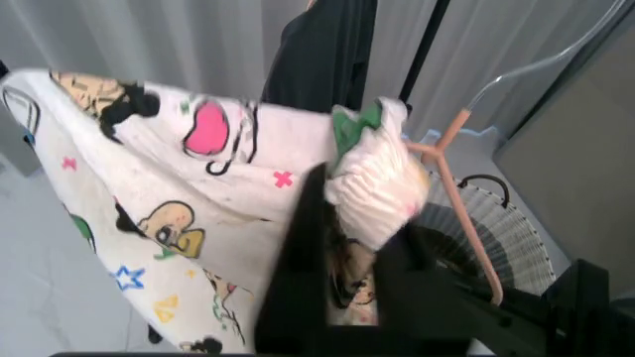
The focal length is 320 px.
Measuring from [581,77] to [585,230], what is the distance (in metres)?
0.650

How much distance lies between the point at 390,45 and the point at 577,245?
1.179 m

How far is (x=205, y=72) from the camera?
1189 mm

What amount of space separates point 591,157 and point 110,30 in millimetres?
1855

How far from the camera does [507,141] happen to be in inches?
71.30

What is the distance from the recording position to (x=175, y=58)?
1.123 metres

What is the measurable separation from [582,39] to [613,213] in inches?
29.54

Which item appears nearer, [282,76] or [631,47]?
[282,76]

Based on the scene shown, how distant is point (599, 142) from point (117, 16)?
1812mm

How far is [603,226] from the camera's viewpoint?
1.293 metres

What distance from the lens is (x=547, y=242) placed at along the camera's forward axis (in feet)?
4.793

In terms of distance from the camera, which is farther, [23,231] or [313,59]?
[23,231]

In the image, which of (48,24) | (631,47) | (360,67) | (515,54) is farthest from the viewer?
(515,54)

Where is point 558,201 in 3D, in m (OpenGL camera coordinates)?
(1.108, -0.083, -1.464)

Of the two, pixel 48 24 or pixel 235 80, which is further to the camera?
pixel 235 80

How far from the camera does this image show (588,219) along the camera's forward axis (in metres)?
1.344

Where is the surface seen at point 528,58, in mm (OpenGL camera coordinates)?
(981, 582, -1472)

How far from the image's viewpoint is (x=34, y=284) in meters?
1.111

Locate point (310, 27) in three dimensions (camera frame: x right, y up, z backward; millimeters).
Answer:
(-8, 212, -435)

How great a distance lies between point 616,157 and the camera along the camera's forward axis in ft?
4.051

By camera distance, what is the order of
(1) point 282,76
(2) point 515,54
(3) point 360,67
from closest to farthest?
(1) point 282,76 < (3) point 360,67 < (2) point 515,54

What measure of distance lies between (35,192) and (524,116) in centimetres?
243.7

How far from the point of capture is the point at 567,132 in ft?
4.660
